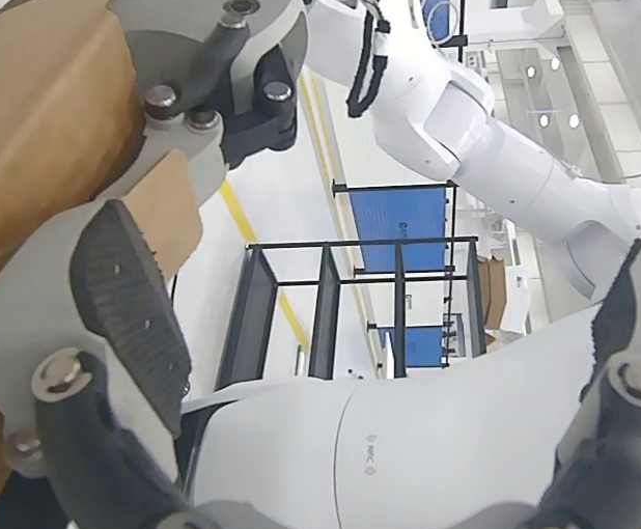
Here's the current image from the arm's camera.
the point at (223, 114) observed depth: 148 millimetres
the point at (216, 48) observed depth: 141 millimetres
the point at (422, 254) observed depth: 3769 millimetres
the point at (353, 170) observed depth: 4097 millimetres
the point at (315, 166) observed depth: 3807 millimetres
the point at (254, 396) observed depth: 656 millimetres
